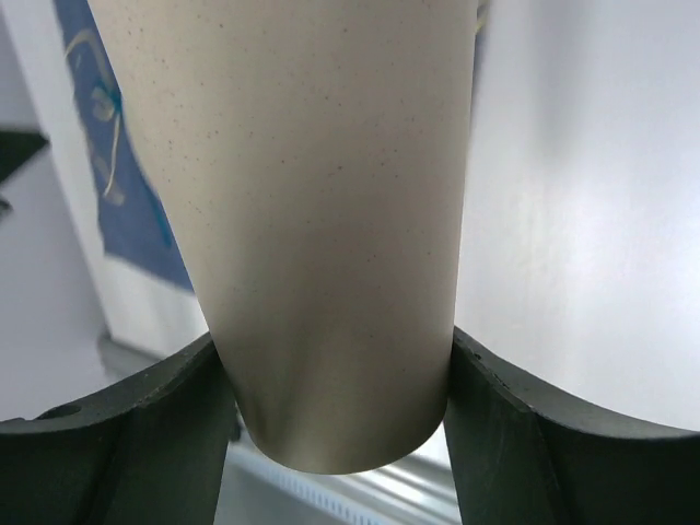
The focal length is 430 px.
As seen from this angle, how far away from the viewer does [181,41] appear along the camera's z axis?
0.216 feet

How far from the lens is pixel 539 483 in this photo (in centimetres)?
6.7

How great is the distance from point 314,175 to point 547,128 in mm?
251

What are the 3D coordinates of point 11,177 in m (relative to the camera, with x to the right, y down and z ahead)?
(-0.242, -0.063, 0.302)

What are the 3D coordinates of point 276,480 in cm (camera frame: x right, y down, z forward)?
(-10.7, 31.0, 61.6)

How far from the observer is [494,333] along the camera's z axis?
0.34m

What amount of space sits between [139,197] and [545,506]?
1.951 ft

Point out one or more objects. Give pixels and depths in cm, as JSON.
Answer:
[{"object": "cup", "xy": [328, 219], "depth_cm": 7.7}]

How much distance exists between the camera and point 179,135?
7.4 cm

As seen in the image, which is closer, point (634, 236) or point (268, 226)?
point (268, 226)

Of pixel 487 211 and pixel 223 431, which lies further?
pixel 487 211

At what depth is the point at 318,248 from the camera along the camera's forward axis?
0.08 m

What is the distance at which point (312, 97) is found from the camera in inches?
2.66

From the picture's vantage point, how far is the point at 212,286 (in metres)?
0.09

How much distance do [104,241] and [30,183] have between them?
0.21 m

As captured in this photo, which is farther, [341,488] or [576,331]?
[341,488]

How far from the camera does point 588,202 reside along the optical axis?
27.5 cm

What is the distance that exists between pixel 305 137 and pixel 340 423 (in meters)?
0.07
